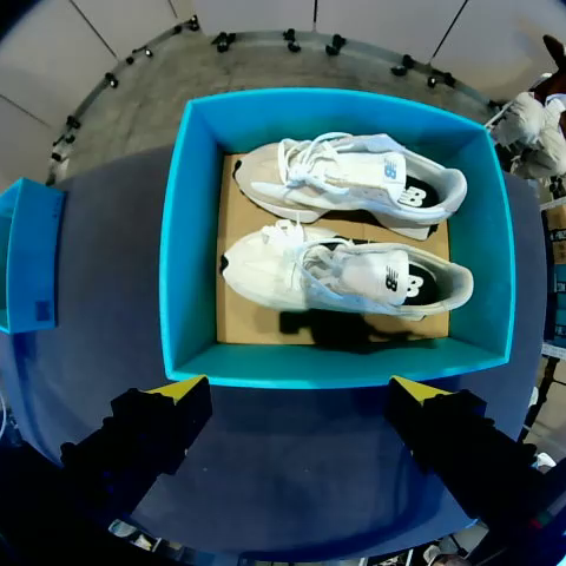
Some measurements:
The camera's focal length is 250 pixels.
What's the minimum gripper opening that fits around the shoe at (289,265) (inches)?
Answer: 2.8
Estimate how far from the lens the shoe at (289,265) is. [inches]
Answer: 9.8
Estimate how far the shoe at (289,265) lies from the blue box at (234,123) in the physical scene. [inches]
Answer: 7.8
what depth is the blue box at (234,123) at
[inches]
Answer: 9.9
